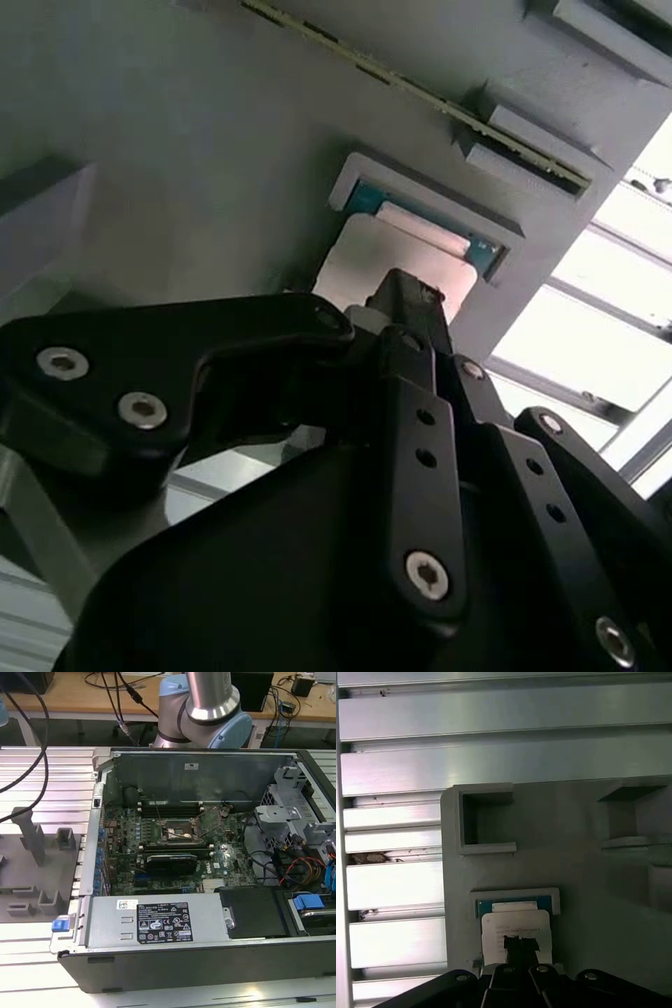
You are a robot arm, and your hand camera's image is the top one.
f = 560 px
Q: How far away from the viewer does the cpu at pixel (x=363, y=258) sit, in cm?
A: roughly 16.3 cm
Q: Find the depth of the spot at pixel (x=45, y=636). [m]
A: roughly 0.338 m
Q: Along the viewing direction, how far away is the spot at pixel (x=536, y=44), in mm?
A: roughly 141 mm
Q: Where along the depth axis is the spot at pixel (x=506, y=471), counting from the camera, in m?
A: roughly 0.089 m
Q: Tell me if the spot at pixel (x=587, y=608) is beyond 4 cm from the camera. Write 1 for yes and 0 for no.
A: 1
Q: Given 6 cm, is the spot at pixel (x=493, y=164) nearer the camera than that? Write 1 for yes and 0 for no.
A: 0
